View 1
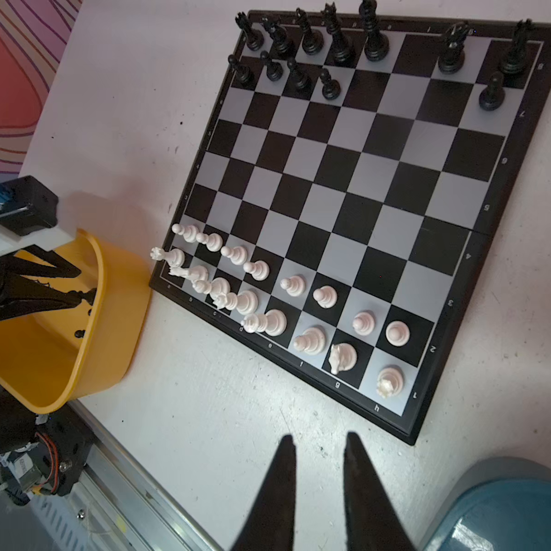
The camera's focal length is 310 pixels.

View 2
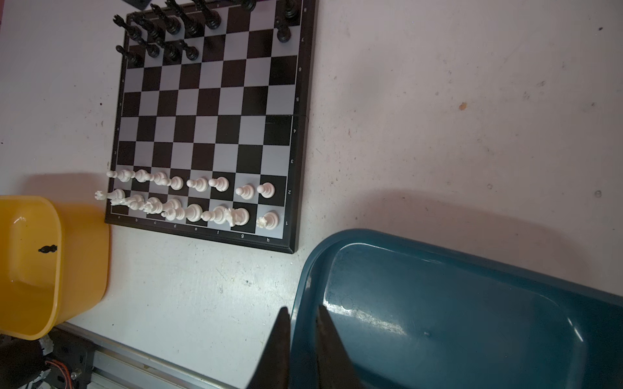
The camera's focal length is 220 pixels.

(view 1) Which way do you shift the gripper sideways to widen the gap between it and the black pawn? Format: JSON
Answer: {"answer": "left"}
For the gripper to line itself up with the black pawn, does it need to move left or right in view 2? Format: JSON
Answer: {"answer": "left"}
